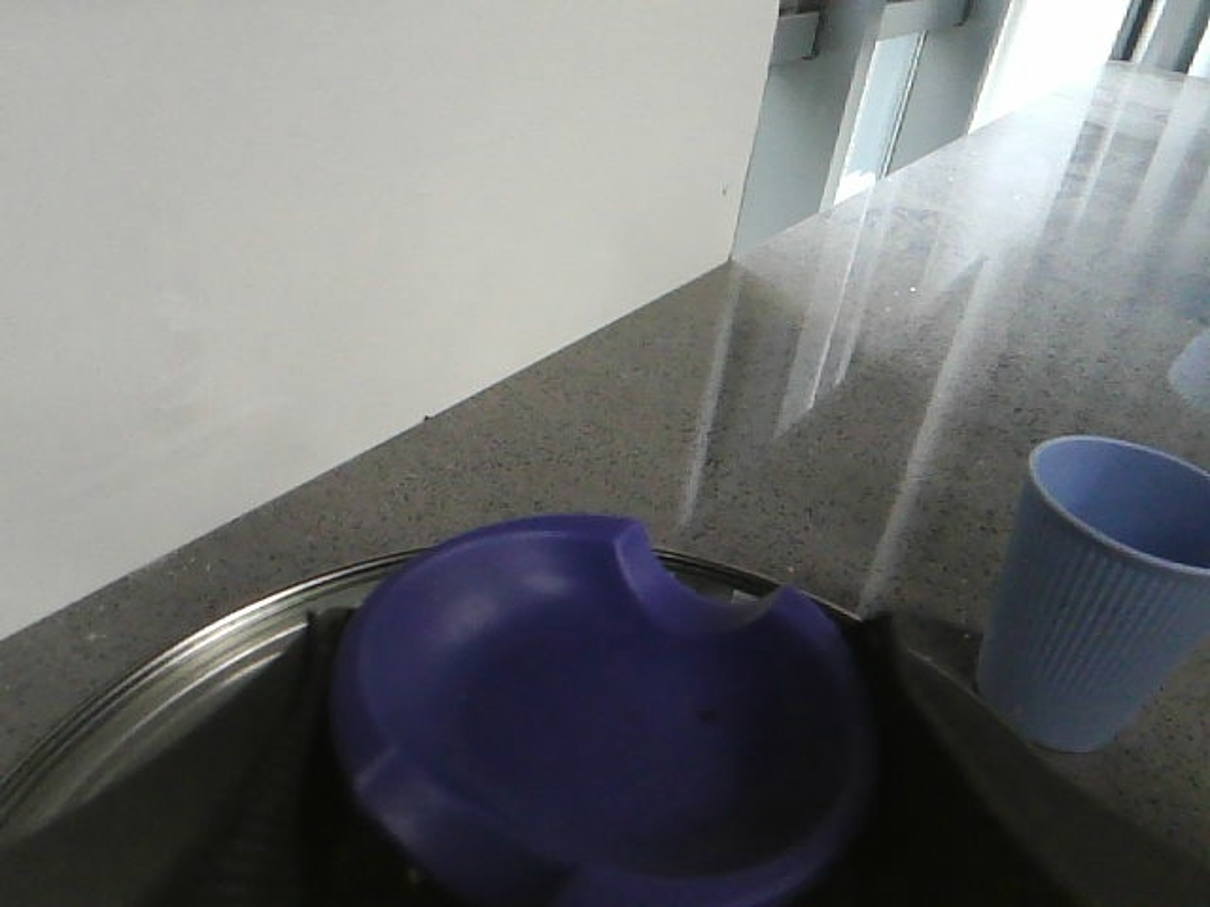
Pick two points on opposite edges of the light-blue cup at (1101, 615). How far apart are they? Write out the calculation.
Real size ≈ 12.3 cm
Opposite edges: (1067, 749), (1144, 447)
Size in pixels = √((1144 - 1067)² + (749 - 447)²) = 312 px
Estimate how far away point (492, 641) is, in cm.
10.8
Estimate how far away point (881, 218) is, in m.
0.927
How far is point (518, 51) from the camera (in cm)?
47.0
